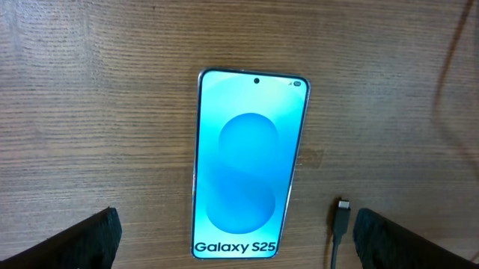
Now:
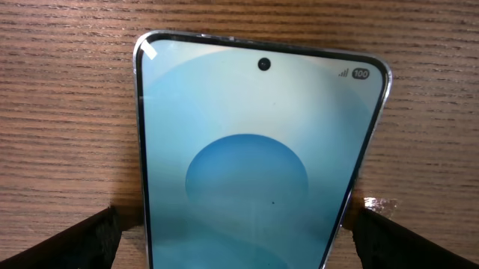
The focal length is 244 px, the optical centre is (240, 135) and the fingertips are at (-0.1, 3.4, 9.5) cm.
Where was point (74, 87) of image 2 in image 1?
[161, 94]
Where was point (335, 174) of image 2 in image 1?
[290, 132]
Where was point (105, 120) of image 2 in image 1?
[175, 111]
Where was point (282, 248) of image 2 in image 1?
[268, 179]
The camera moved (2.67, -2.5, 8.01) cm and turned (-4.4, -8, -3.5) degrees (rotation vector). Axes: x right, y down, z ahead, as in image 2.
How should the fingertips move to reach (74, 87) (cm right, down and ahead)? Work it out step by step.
In image 1: (161, 94)
Lens distortion: small
Without the rotation = (161, 94) rotated by (4.4, 8, 3.5) degrees = (199, 72)
Parallax in x = 199 - 74 = 125 px
Pixels from centre = 199 - 240 = -41 px
Depth = (focal length · move right - pixels from centre · move ahead) / parallax = (244 · 2.67 - (-41) · 8.01) / 125 = (651.48 - (-328.41)) / 125 = 979.89 / 125 = 7.8 cm
Right of the camera = (x - centre x) · depth / focal length = (74 - 240) · 7.8 / 244 = -5.3 cm
Down from the camera = (y - centre y) · depth / focal length = (87 - 135) · 7.8 / 244 = -1.5 cm
Offset = (right, down, depth) - fingertips = (-5.3, -1.5, 7.8) - (-0.1, 3.4, 9.5) = (-5.2, -4.9, -1.7) cm
Between the fingers? no
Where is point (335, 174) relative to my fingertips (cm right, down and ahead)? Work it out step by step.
In image 1: (290, 132)
Lens distortion: small
Without the rotation = (290, 132) rotated by (4.4, 8, 3.5) degrees = (328, 117)
Parallax in y = 117 - 174 = -57 px
Pixels from centre = 117 - 135 = -18 px
Depth = (focal length · move down - pixels from centre · move ahead) / parallax = (244 · (-2.5) - (-18) · 8.01) / (-57) = (-610 - (-144.18)) / (-57) = -465.82 / (-57) = 8.2 cm
Right of the camera = (x - centre x) · depth / focal length = (335 - 240) · 8.2 / 244 = 3.2 cm
Down from the camera = (y - centre y) · depth / focal length = (174 - 135) · 8.2 / 244 = 1.3 cm
Offset = (right, down, depth) - fingertips = (3.2, 1.3, 8.2) - (-0.1, 3.4, 9.5) = (3.3, -2.1, -1.3) cm
Between the fingers? no
